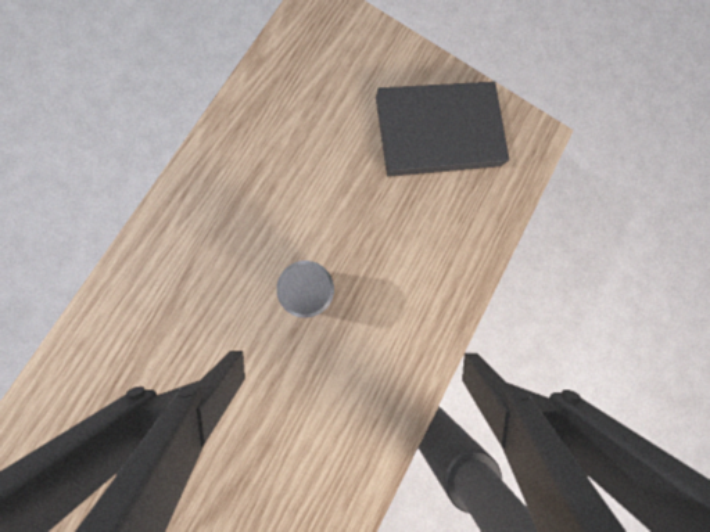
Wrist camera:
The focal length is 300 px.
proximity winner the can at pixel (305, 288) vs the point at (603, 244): The can at pixel (305, 288)
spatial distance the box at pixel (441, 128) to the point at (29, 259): 1445 millimetres
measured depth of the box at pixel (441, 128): 482 millimetres
